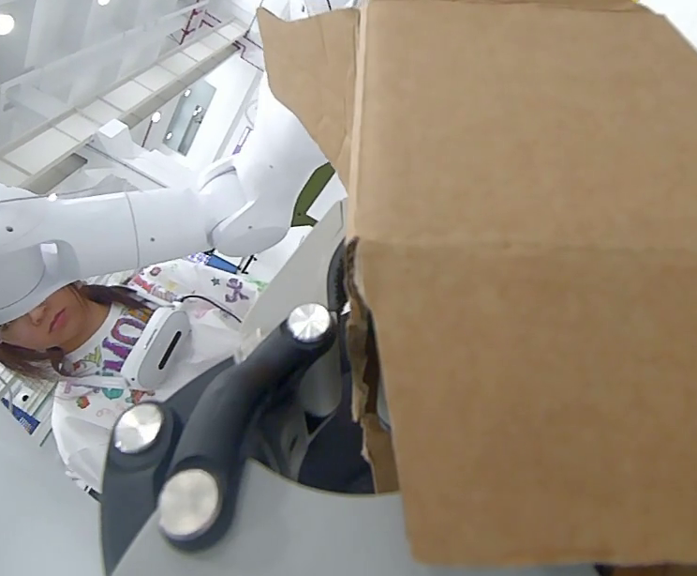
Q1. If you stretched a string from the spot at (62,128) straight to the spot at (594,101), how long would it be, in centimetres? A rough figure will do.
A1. 669

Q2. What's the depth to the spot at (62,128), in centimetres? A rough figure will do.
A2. 536

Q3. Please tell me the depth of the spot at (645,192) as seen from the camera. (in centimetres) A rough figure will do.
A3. 7

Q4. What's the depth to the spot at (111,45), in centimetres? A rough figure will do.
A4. 546

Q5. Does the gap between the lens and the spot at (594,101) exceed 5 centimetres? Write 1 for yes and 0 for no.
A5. 1

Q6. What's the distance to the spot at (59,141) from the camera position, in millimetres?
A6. 5300

